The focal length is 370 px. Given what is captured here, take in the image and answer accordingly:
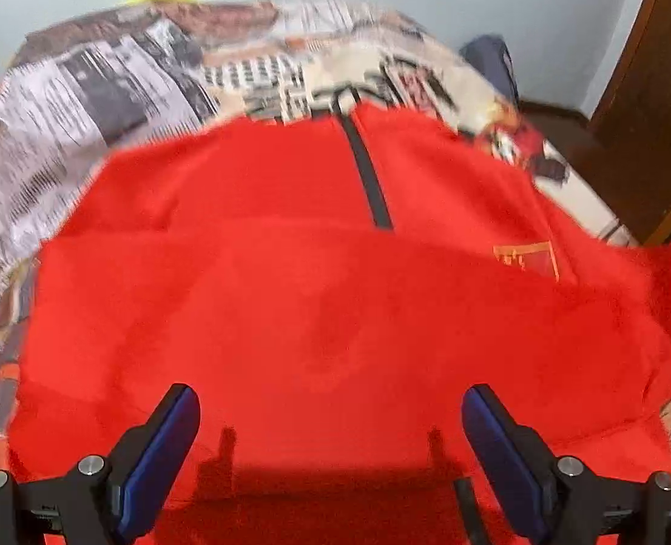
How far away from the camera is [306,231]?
0.23 meters

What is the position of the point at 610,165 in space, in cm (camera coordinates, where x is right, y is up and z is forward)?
(140.1, 56.6, 145.8)

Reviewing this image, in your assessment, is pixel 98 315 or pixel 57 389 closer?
pixel 57 389

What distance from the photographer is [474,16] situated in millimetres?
1134

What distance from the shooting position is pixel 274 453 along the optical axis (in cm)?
15.5

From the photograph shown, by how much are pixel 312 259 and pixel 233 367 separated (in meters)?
0.08

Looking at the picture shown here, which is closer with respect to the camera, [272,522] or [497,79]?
[272,522]

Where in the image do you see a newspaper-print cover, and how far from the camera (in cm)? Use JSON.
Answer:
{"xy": [136, 81], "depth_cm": 34.2}

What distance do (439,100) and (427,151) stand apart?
0.20m

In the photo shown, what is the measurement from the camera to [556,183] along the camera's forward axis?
0.38 metres

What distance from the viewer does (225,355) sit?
186 mm

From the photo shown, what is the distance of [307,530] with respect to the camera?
0.438 ft

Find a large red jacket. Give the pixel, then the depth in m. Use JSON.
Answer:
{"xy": [330, 293], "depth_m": 0.207}

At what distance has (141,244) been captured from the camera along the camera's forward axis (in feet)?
0.78

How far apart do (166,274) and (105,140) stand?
21.8 centimetres

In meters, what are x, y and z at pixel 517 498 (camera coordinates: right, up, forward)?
(0.043, -0.051, 0.066)

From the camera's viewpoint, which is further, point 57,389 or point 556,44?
point 556,44

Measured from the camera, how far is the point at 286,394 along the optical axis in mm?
173

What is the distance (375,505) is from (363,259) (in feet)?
0.45
